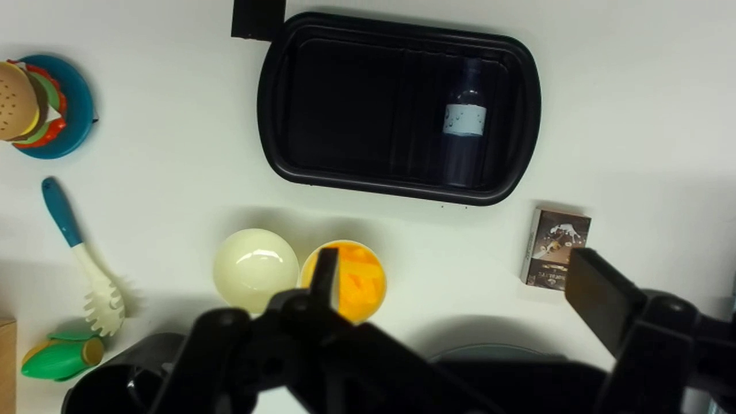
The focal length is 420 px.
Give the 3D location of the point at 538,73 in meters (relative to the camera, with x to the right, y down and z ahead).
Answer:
(0.163, -0.129, 0.406)

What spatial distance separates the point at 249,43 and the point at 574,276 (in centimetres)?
37.2

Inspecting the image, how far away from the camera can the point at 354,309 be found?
410mm

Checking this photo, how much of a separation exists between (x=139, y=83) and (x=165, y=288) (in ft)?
0.693

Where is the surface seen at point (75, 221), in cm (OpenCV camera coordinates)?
(-30.6, 1.4, 44.1)

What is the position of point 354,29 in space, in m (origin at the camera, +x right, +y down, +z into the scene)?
(-0.013, -0.165, 0.389)

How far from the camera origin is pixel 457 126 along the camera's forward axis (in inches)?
14.73

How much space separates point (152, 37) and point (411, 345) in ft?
1.338

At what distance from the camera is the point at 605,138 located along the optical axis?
1.350 ft

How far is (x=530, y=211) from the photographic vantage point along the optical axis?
0.424 m

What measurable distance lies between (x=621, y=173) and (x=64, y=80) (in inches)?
21.83

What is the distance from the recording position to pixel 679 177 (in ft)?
1.359

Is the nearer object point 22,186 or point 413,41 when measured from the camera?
point 413,41

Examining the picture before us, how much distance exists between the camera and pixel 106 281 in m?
0.441

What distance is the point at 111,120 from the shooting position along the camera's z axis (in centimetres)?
42.7

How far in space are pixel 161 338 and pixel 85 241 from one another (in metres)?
0.132

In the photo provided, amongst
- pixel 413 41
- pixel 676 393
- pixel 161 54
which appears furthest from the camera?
pixel 161 54

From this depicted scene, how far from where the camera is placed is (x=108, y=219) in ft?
1.444

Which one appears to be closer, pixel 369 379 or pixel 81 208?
pixel 369 379

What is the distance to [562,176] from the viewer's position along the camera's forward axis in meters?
0.418

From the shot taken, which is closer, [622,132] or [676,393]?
[676,393]

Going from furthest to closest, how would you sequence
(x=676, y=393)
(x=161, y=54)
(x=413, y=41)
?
(x=161, y=54), (x=413, y=41), (x=676, y=393)

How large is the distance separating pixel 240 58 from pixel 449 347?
36.4cm
